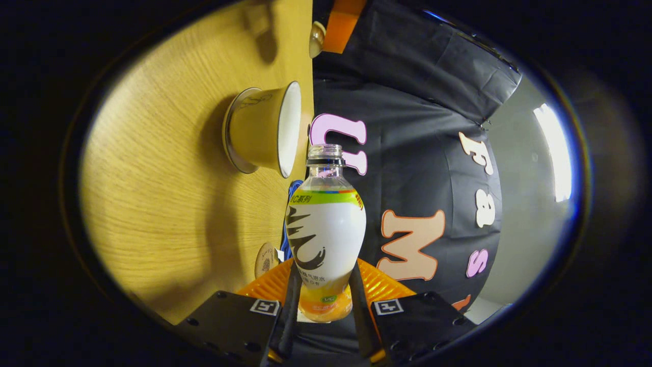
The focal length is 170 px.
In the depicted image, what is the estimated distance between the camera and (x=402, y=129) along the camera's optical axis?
0.672 meters

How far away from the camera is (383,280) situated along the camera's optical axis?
3.76 inches

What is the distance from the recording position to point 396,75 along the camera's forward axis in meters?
0.630

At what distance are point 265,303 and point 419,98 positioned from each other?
1.012m

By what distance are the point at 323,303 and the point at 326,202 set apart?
10.1 centimetres

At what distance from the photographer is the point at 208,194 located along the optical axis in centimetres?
7.5

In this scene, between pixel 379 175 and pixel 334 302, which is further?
pixel 379 175

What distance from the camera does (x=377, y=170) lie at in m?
0.557

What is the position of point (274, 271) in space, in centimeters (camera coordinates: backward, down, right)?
(-10.7, 7.4, -4.0)

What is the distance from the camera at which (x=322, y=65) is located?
0.641m

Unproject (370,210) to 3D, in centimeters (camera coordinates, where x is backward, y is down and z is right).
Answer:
(-50.1, 8.1, 14.0)

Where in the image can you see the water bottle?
[325,234]

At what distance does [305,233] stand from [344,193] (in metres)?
0.037

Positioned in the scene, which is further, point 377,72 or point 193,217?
point 377,72

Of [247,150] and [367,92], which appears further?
[367,92]

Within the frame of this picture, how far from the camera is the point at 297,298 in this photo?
79mm

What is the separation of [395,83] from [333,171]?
2.993 ft

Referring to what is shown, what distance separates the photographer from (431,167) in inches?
21.85
